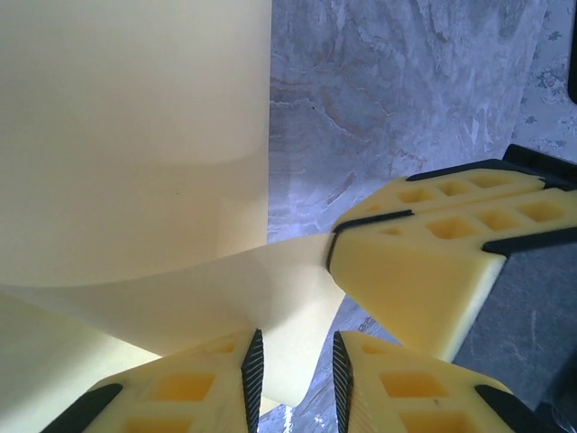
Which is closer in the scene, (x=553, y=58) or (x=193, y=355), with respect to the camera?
(x=193, y=355)

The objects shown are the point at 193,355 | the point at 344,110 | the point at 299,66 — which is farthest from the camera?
the point at 344,110

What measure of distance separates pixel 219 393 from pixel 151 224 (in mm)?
51

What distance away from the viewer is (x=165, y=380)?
6.7cm

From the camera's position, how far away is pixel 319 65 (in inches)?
5.16

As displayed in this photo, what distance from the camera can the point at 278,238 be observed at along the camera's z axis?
0.464 ft

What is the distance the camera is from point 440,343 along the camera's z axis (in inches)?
3.29

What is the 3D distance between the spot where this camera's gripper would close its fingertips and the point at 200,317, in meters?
0.03

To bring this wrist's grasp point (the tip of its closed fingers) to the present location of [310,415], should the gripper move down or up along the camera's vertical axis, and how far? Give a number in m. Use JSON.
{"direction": "down", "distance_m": 0.086}

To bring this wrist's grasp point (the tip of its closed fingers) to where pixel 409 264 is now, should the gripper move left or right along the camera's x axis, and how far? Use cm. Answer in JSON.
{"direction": "right", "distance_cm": 2.6}

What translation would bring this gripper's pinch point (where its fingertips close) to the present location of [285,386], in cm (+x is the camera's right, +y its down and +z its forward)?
(-0.4, 3.2, 4.6)

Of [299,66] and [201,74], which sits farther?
[299,66]

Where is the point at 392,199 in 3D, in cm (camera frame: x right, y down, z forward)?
(3.0, -0.5, 10.7)

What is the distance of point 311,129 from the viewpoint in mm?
138

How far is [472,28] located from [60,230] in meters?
0.29

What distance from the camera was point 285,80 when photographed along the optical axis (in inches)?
4.68

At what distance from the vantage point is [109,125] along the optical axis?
0.08 meters

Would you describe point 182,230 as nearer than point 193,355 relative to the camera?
No

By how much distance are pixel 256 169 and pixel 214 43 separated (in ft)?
0.13

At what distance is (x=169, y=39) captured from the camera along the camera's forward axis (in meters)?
0.08

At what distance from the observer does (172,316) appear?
9.8cm

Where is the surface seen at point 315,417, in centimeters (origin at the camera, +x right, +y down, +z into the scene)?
(1.4, 12.7, 22.2)

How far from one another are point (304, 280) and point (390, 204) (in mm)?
34

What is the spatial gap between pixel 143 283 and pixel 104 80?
5.0 cm

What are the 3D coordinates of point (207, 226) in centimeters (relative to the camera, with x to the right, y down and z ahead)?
(-2.6, 0.3, 11.0)

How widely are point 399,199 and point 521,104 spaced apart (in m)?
0.54

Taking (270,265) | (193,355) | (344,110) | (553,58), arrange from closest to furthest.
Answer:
(193,355), (270,265), (344,110), (553,58)
